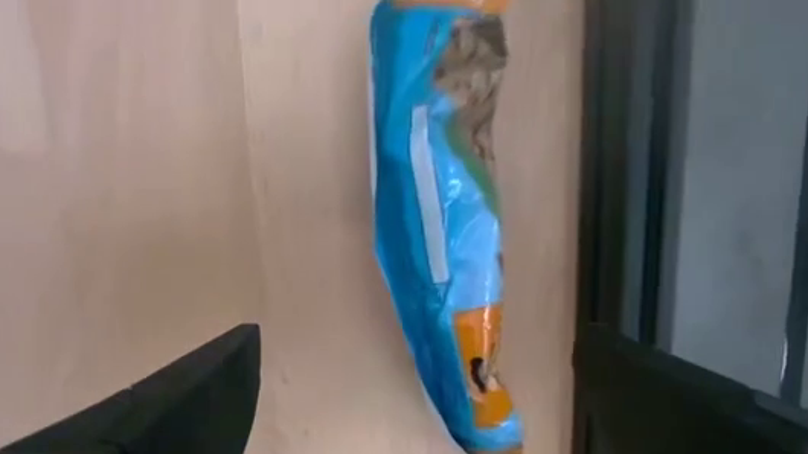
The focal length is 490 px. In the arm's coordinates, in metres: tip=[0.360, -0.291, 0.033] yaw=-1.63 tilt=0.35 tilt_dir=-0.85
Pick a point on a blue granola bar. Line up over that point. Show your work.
Blue granola bar: at (450, 229)
Where the gripper would land: (370, 322)
Error right in the image ≈ 0.012 m
Error up in the image ≈ 0.028 m
Image right, in the arm's axes = (cos(yaw), sin(yaw)) = (cos(-1.63), sin(-1.63)) = (-0.059, -0.998)
Image up, in the arm's axes = (-sin(yaw), cos(yaw)) = (0.998, -0.059)
Move = error right * image right + error up * image up = 0.012 * (-0.059, -0.998) + 0.028 * (0.998, -0.059) = (0.027, -0.014) m
Goal = tip + move = (0.360, -0.291) + (0.027, -0.014) = (0.387, -0.305) m
Distance to move = sqrt(0.027^2 + (-0.014)^2) = 0.030 m
Lined up already (within 0.02 m)? 0.030 >= 0.02, so no
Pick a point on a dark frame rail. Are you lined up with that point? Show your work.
Dark frame rail: at (616, 168)
Where the gripper would land: (370, 322)
Error right in the image ≈ 0.070 m
Error up in the image ≈ 0.045 m
Image right, in the arm's axes = (cos(yaw), sin(yaw)) = (cos(-1.63), sin(-1.63)) = (-0.059, -0.998)
Image up, in the arm's axes = (-sin(yaw), cos(yaw)) = (0.998, -0.059)
Move = error right * image right + error up * image up = 0.070 * (-0.059, -0.998) + 0.045 * (0.998, -0.059) = (0.041, -0.073) m
Goal = tip + move = (0.360, -0.291) + (0.041, -0.073) = (0.401, -0.364) m
Distance to move = sqrt(0.041^2 + (-0.073)^2) = 0.084 m
Lined up (within 0.02 m)? 0.084 >= 0.02, so no
